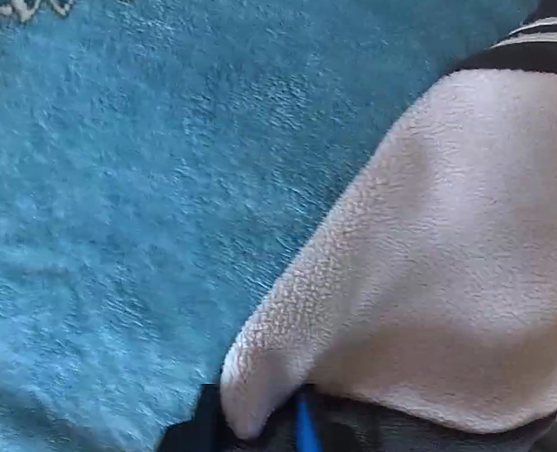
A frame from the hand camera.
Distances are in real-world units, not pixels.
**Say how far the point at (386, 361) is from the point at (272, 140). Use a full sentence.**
The point at (386, 361) and the point at (272, 140) are 3.0 inches apart.

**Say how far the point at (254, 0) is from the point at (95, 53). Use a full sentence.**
The point at (254, 0) and the point at (95, 53) are 1.9 inches apart.

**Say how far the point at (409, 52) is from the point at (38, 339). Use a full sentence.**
The point at (409, 52) and the point at (38, 339) are 6.2 inches apart.

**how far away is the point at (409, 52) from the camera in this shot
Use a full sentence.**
The range from the camera to the point at (409, 52) is 4.3 inches.

